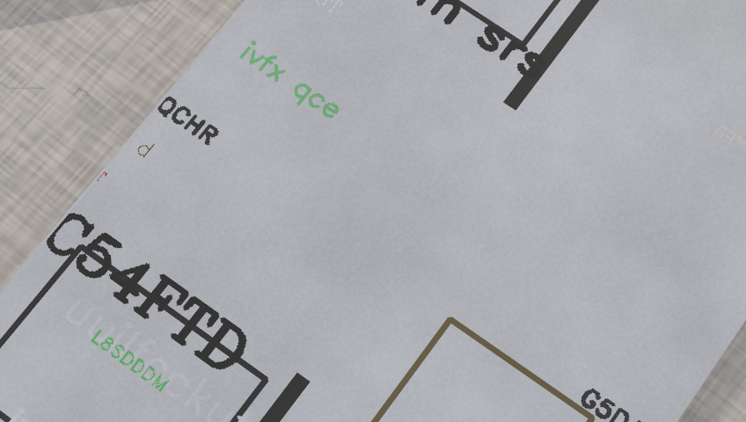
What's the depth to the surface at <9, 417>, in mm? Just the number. 387
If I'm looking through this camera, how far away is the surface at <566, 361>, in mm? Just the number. 394
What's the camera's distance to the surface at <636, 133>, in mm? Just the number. 414
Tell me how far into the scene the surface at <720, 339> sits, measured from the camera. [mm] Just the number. 397
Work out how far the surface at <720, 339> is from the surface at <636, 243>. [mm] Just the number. 30
